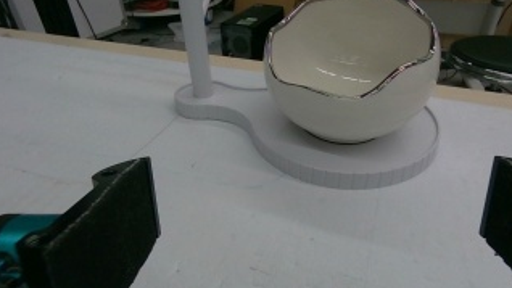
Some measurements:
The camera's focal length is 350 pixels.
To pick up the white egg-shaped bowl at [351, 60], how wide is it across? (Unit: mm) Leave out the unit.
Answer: 127
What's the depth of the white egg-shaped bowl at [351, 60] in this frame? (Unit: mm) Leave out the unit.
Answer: 315
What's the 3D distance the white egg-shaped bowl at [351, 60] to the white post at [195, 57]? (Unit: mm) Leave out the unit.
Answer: 145
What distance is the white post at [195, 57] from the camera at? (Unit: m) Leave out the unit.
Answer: 0.328
